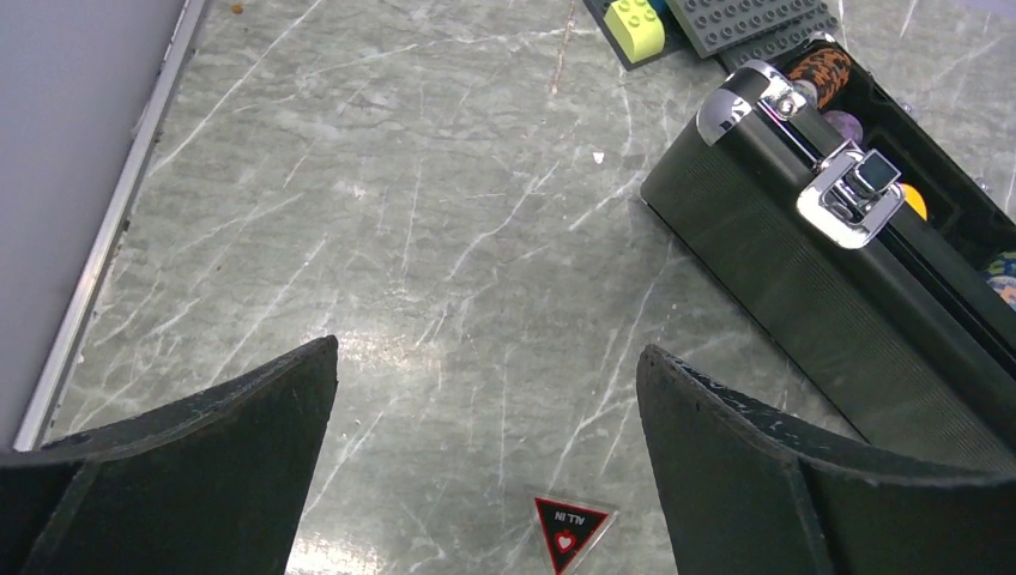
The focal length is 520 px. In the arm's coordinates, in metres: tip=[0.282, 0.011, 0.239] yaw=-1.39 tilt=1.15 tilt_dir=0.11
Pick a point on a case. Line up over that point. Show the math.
Case: at (856, 278)
Spot straight below the gripper: (446, 396)
Error right in the image ≈ 0.137 m
Error up in the image ≈ 0.033 m
Image right, in the arm's axes = (cos(yaw), sin(yaw)) = (cos(-1.39), sin(-1.39)) = (0.180, -0.984)
Image up, in the arm's axes = (-sin(yaw), cos(yaw)) = (0.984, 0.180)
Move = error right × image right + error up × image up = 0.137 × (0.180, -0.984) + 0.033 × (0.984, 0.180) = (0.057, -0.129) m
New position = tip + move = (0.282, 0.011) + (0.057, -0.129) = (0.339, -0.118) m
Length of the move = √(0.057² + (-0.129)²) = 0.141 m
Lined up to begin with (within 0.02 m)? 0.141 ≥ 0.02, so no
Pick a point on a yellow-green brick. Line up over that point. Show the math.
Yellow-green brick: at (647, 38)
Spot straight below the gripper: (446, 396)
Error right in the image ≈ 0.151 m
Error up in the image ≈ 0.292 m
Image right, in the arm's axes = (cos(yaw), sin(yaw)) = (cos(-1.39), sin(-1.39)) = (0.180, -0.984)
Image up, in the arm's axes = (-sin(yaw), cos(yaw)) = (0.984, 0.180)
Move = error right × image right + error up × image up = 0.151 × (0.180, -0.984) + 0.292 × (0.984, 0.180) = (0.315, -0.096) m
New position = tip + move = (0.282, 0.011) + (0.315, -0.096) = (0.597, -0.085) m
Length of the move = √(0.315² + (-0.096)²) = 0.329 m
Lined up to begin with (within 0.02 m)? 0.329 ≥ 0.02, so no
